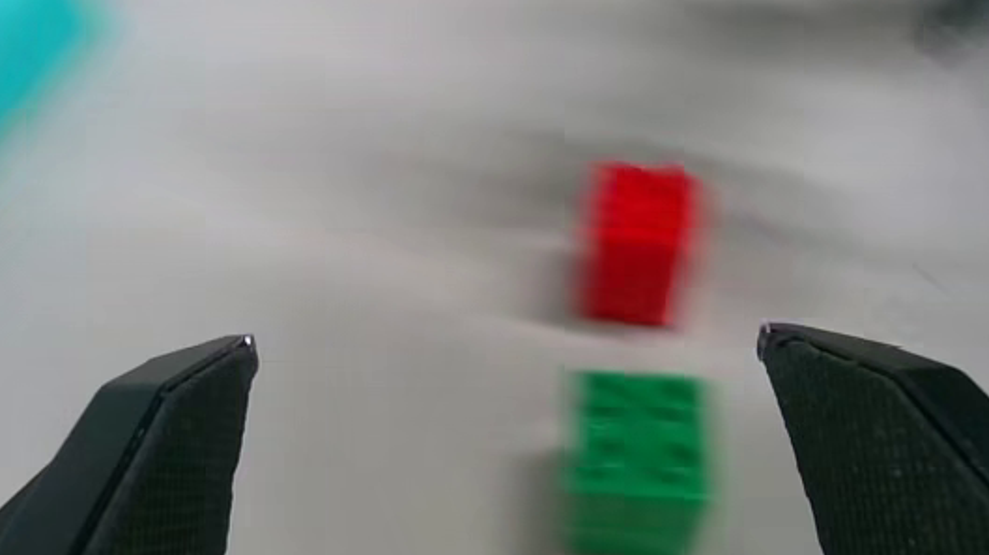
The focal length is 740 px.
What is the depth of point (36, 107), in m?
0.34
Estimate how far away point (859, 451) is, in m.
0.08
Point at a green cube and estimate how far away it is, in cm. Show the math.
Pixel: (638, 464)
Opposite edges: (565, 464), (711, 473)
Span in pixels = √((711 − 565)² + (473 − 464)²) = 146 px
Physical span ≈ 2.9 cm
Distance = focal length × physical span / span in pixels = 740 × 2.9 / 146 = 14.7 cm
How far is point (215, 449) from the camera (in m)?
0.09
